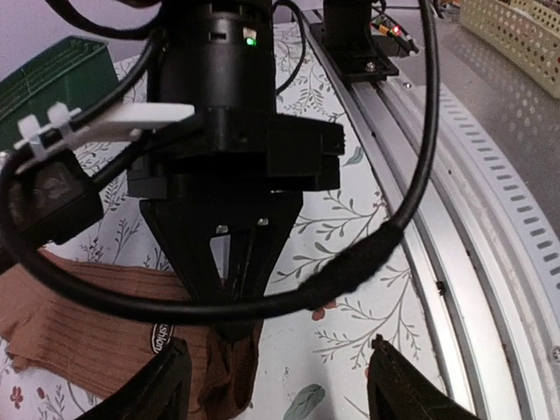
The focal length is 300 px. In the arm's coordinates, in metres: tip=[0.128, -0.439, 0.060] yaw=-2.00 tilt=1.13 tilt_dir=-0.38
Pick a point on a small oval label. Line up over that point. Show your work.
Small oval label: at (162, 332)
Where the gripper would land: (289, 374)
Offset right in the image ≈ -0.071 m
Offset up in the image ≈ 0.020 m
Image right, in the arm's axes = (cos(yaw), sin(yaw)) = (cos(-2.00), sin(-2.00)) = (-0.416, -0.909)
Image up, in the arm's axes = (-sin(yaw), cos(yaw)) = (0.909, -0.416)
Move = offset right · image right + offset up · image up = -0.071 · (-0.416, -0.909) + 0.020 · (0.909, -0.416) = (0.048, 0.056) m
Goal = tip + move = (0.128, -0.439) + (0.048, 0.056) = (0.176, -0.383) m
Distance to move = √(0.048² + 0.056²) = 0.074 m
Lined up before moving (within 0.02 m)? 0.074 ≥ 0.02, so no
